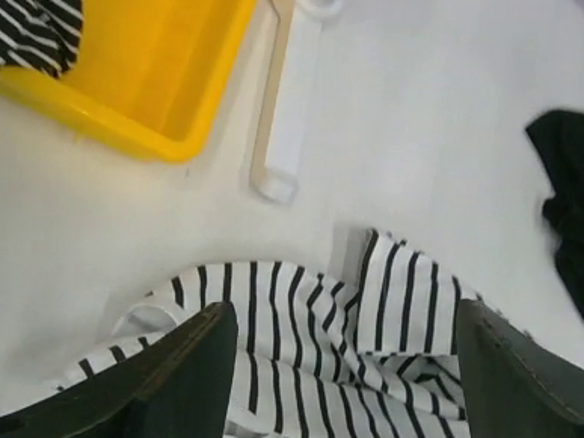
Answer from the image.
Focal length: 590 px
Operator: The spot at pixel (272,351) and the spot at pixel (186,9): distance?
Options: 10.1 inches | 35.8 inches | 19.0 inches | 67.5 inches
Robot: 10.1 inches
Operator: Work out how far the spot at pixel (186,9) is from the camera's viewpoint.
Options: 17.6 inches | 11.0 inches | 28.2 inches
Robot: 17.6 inches
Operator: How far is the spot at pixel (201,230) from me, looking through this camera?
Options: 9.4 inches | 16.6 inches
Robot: 16.6 inches
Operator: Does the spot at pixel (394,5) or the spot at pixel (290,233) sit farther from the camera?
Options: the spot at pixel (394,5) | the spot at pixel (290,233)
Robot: the spot at pixel (394,5)
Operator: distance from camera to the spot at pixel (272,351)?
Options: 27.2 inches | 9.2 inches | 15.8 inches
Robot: 15.8 inches
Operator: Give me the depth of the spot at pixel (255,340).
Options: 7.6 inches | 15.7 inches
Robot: 15.7 inches
